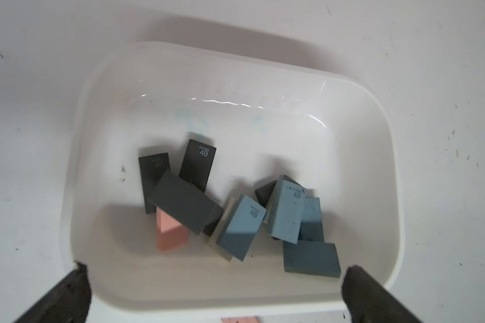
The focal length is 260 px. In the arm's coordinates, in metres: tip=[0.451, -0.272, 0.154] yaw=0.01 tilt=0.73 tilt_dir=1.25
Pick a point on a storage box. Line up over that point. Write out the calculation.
Storage box: pixel (245, 85)
Going straight down, the gripper lands at: (171, 232)
Offset right in the picture ≈ 0.056 m
Offset up in the picture ≈ 0.111 m
Picture right, in the arm's axes = (cos(yaw), sin(yaw)) = (cos(0.01), sin(0.01)) = (1.000, 0.010)
Picture up, in the arm's axes = (-sin(yaw), cos(yaw)) = (-0.010, 1.000)
Move = offset right × picture right + offset up × picture up = 0.056 × (1.000, 0.010) + 0.111 × (-0.010, 1.000) = (0.055, 0.112) m
Goal = tip + move = (0.451, -0.272) + (0.055, 0.112) = (0.506, -0.160) m
Length of the move = √(0.055² + 0.112²) = 0.125 m
Lined up before moving (within 0.02 m)? 0.125 ≥ 0.02, so no
